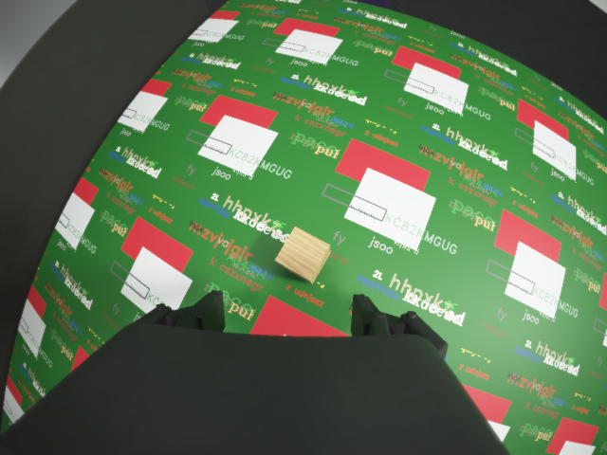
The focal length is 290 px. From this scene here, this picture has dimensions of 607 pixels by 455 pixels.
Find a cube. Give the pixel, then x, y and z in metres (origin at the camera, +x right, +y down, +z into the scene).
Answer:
(303, 255), at (0.000, 0.024, 0.252)

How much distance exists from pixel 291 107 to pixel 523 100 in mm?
338

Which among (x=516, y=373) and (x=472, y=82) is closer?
(x=516, y=373)

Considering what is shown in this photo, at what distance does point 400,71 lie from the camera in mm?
344

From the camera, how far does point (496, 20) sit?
142.2 cm

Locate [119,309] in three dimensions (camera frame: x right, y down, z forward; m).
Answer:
(-0.217, 0.097, 0.291)

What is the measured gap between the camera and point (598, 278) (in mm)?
236

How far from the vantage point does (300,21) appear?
395mm

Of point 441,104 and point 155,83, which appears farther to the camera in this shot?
point 155,83

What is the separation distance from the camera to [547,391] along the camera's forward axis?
0.212 m

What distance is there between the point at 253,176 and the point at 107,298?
0.234 meters

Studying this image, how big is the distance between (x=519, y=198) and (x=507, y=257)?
0.247 ft

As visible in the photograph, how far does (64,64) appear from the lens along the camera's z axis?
335 millimetres

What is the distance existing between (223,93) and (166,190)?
15.2cm

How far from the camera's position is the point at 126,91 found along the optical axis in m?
0.496

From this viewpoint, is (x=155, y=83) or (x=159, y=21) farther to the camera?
(x=159, y=21)

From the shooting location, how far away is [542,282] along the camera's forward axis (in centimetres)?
24.9

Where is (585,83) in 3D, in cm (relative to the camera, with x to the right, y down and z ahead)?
(201.9, -102.8, 121.7)
